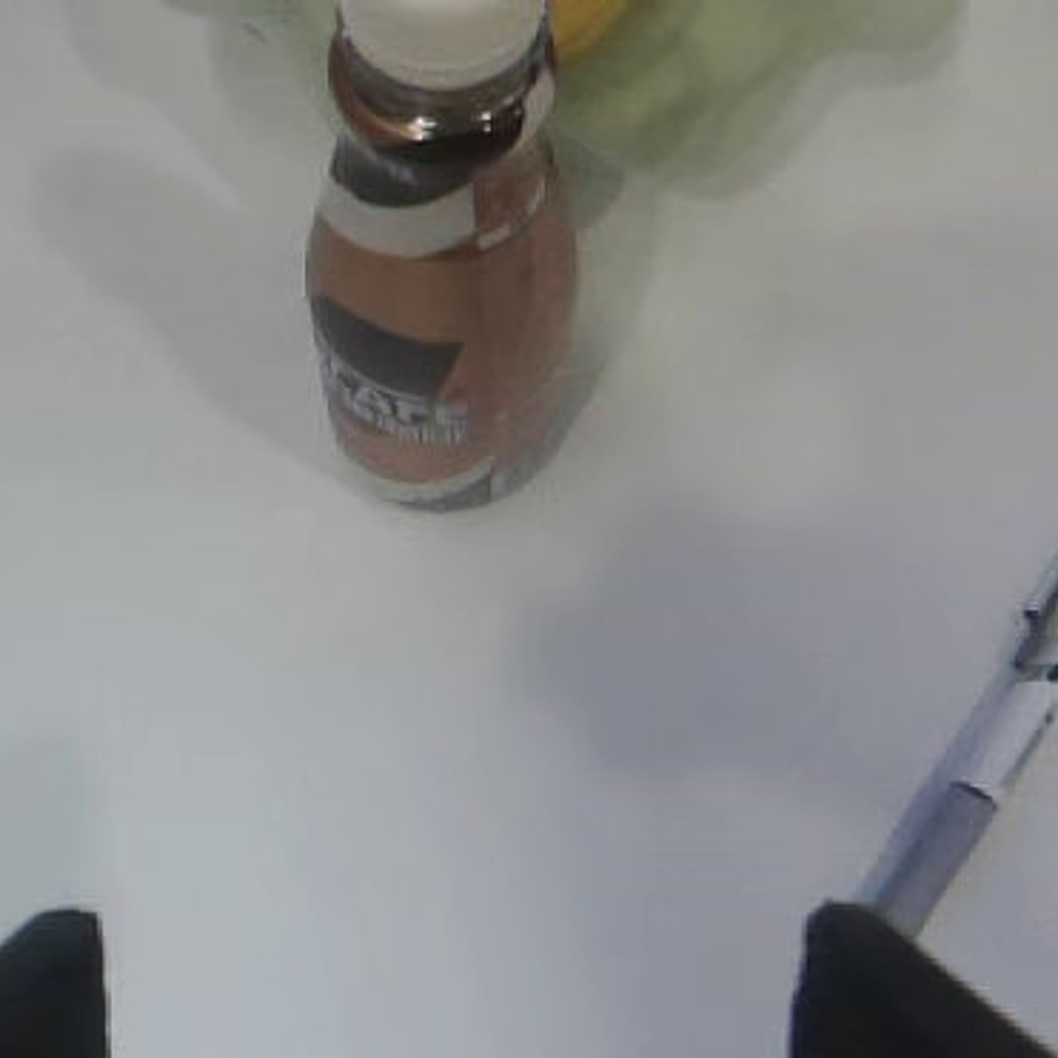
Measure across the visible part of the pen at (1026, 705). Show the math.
Actual span ~ 1.7 cm
Edge pixels: (990, 684), (1054, 722)
Span in pixels = sqrt((1054 - 990)**2 + (722 - 684)**2) = 74 px
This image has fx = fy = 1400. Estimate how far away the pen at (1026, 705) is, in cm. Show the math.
Depth = focal length * actual span / span in pixels = 1400 * 1.7 / 74 = 32.2 cm
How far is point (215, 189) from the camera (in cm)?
38.5
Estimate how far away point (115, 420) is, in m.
0.366
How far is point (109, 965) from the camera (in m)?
0.326
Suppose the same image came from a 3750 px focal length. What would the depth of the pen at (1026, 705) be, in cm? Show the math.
Depth = focal length * actual span / span in pixels = 3750 * 1.7 / 74 = 86.1 cm
